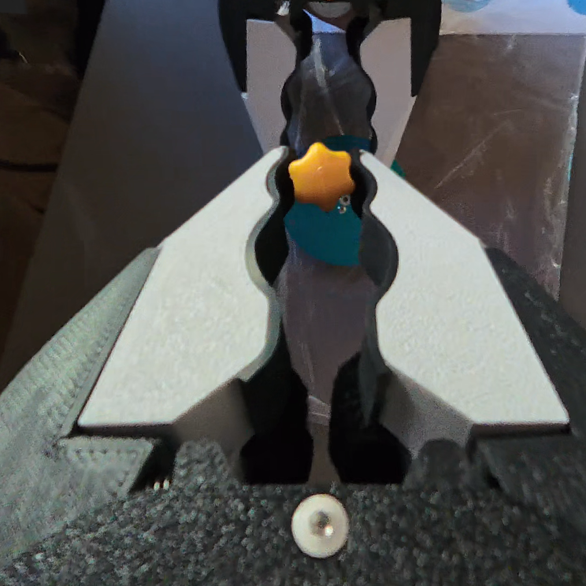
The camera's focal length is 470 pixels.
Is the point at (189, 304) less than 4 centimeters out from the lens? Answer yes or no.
No.
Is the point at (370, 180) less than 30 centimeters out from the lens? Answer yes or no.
Yes.
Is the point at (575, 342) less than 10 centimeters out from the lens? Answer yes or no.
Yes.
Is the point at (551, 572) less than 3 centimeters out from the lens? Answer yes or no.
No.
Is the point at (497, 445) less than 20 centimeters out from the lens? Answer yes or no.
Yes.
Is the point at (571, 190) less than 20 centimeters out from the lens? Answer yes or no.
No.
